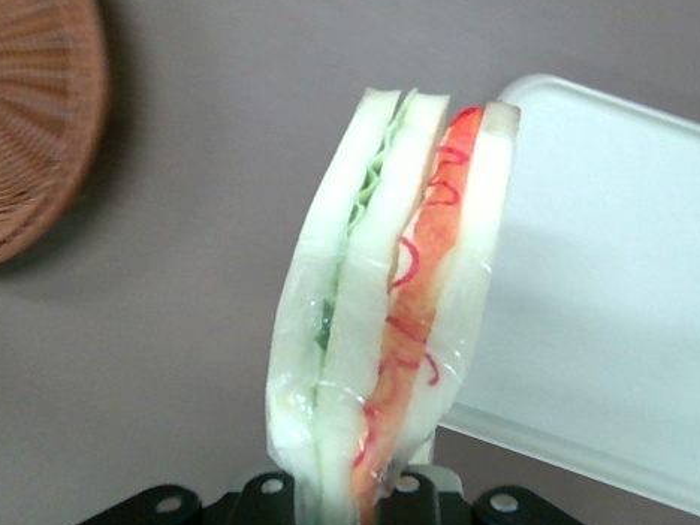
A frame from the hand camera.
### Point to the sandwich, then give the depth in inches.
(x=394, y=335), 5.2 inches

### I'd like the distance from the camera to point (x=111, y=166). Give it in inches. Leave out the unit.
18.0

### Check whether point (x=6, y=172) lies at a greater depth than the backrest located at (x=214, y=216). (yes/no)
can't see any backrest

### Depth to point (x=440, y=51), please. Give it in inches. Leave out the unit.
15.8

